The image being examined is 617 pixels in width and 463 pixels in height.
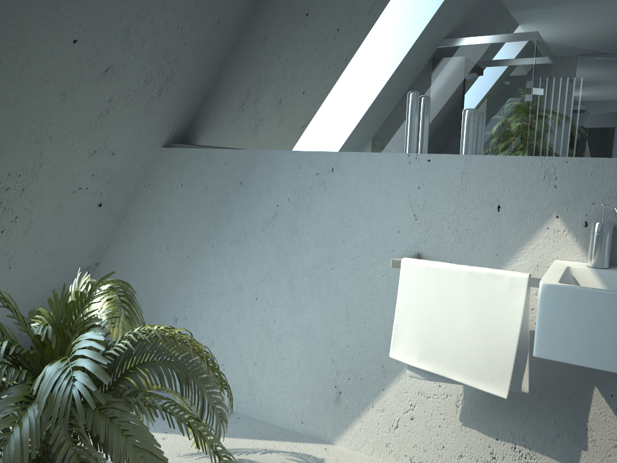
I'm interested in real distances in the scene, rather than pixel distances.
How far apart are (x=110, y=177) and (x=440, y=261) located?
1.57 metres

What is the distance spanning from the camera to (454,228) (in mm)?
1908

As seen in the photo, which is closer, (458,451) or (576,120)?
(576,120)

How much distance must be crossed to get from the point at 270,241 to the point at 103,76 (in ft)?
3.05

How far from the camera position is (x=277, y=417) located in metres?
2.40

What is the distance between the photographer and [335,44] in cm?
220

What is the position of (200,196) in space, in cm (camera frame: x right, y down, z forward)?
(-51, -16, 250)

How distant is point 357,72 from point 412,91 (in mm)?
296

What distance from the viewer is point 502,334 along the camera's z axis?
166 centimetres

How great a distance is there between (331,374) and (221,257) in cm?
73

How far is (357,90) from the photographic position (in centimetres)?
217

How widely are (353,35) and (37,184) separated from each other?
56.1 inches

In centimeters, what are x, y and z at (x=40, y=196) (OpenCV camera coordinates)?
(-113, -15, 225)

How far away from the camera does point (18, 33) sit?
169cm

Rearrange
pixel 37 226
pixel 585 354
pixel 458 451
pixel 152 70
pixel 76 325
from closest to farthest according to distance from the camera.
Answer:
1. pixel 585 354
2. pixel 76 325
3. pixel 458 451
4. pixel 152 70
5. pixel 37 226

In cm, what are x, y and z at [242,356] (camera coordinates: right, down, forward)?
(-30, 58, 247)

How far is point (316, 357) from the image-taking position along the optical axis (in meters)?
2.26

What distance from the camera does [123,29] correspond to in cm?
196

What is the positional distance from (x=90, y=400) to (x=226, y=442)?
124 centimetres

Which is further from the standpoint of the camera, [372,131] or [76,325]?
[372,131]

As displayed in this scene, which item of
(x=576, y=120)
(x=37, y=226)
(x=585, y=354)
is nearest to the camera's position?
(x=585, y=354)

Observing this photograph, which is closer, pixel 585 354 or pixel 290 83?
pixel 585 354

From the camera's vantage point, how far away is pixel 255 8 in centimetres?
237
